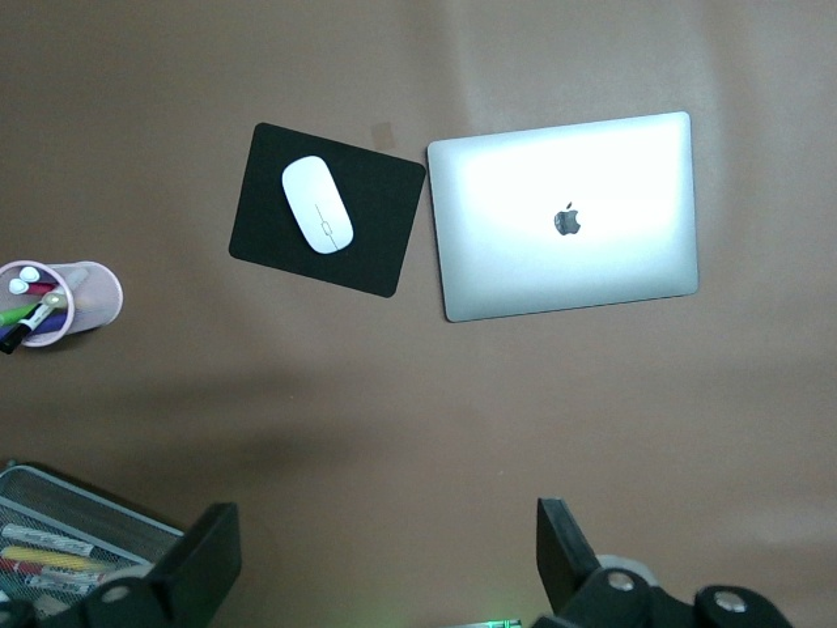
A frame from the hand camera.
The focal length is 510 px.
Give me the longest visible dimension of the silver-grey laptop. Give it in cm. Format: JSON
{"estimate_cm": 30.1}

Planning a pinch grasp: is the silver-grey laptop narrower than the 30 centimetres finger gap? Format: JSON
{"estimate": true}

